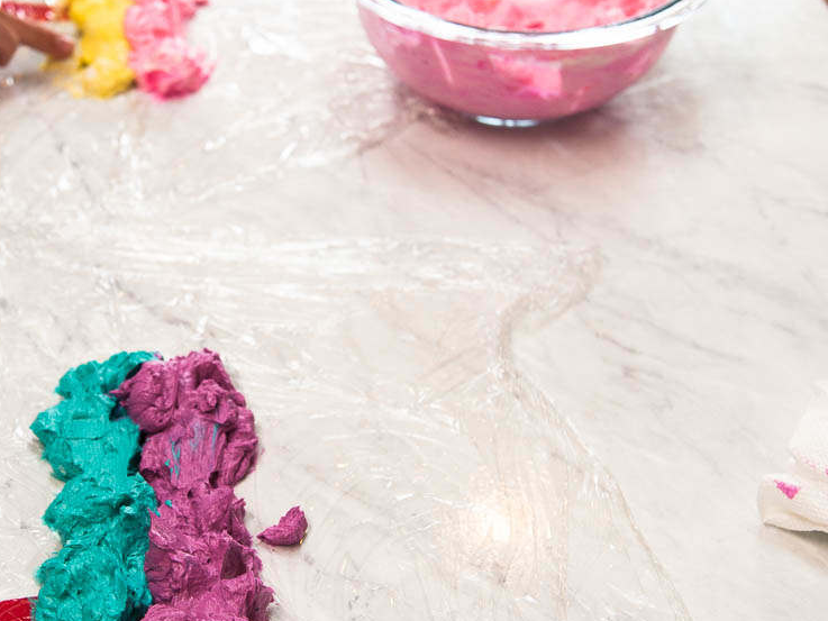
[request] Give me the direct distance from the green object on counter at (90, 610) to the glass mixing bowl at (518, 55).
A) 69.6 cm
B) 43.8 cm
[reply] B
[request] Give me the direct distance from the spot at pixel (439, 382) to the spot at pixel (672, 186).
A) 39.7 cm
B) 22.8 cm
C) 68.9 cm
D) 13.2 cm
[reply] B
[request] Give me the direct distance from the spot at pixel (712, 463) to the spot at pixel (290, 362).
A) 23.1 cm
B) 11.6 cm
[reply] A
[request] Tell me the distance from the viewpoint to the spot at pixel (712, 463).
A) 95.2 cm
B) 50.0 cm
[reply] A
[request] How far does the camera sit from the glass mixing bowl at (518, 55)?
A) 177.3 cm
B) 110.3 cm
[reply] B
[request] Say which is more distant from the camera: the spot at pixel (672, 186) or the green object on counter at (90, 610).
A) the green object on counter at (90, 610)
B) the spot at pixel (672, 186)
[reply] B
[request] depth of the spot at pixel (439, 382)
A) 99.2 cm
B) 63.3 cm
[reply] A
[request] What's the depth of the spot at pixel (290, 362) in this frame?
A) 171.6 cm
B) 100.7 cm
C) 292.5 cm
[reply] B
